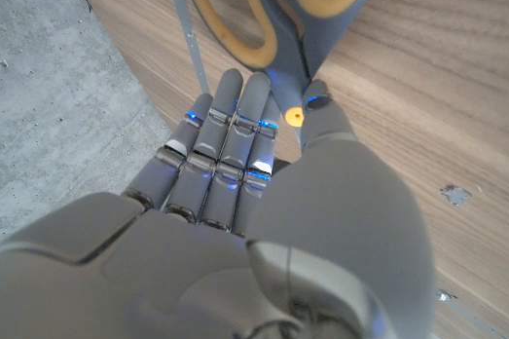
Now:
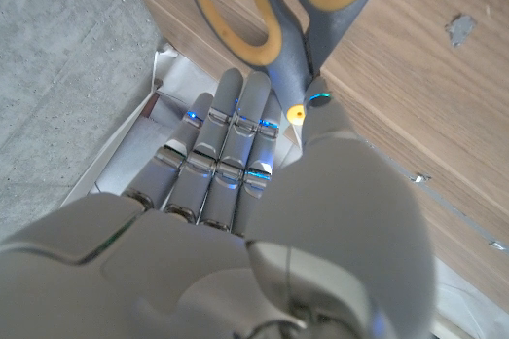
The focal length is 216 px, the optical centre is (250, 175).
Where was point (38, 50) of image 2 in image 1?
[61, 164]
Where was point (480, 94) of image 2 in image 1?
[491, 244]
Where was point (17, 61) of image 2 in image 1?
[40, 177]
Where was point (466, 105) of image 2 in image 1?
[479, 249]
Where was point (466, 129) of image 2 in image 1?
[485, 266]
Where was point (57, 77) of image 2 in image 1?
[74, 183]
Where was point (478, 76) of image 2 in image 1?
[485, 231]
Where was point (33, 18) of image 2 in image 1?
[62, 142]
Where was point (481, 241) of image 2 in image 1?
out of view
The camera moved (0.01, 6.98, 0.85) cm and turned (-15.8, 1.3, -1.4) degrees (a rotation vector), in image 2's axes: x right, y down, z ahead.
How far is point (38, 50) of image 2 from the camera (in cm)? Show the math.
In image 1: (61, 164)
Lens distortion: small, but non-square pixels can throw off triangulation
Depth ≈ 41.9 cm
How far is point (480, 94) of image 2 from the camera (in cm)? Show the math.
In image 1: (491, 244)
Lens distortion: small, but non-square pixels can throw off triangulation
Depth ≈ 18.4 cm
